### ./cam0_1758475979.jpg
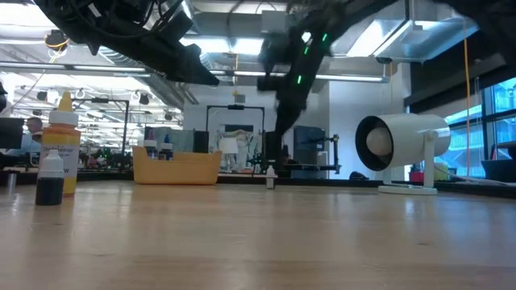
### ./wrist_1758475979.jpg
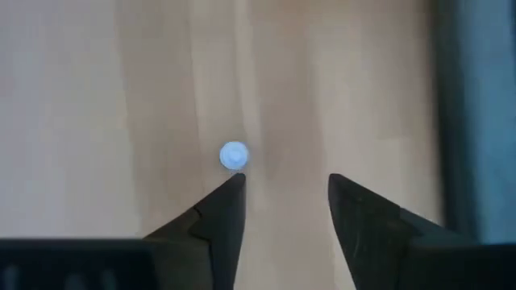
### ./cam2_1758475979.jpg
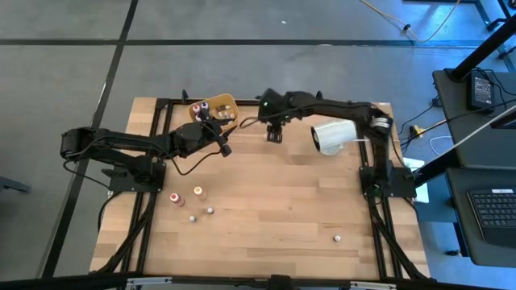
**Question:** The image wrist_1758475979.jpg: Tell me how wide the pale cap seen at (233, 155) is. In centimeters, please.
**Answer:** roughly 2.2 cm

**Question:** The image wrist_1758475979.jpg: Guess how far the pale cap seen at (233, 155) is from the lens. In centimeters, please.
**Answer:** roughly 19.2 cm

